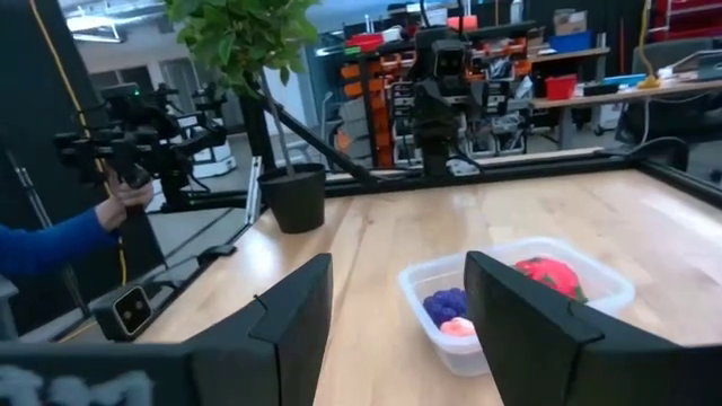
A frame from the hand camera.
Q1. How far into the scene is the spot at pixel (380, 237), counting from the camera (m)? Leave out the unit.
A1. 0.559

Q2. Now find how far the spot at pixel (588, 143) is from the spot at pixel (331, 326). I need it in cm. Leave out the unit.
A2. 350.4

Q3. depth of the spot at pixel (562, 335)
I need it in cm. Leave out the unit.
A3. 6.1

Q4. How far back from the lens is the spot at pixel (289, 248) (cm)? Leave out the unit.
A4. 56.8

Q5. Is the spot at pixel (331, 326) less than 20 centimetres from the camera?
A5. No

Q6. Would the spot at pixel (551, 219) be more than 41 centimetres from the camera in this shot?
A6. Yes

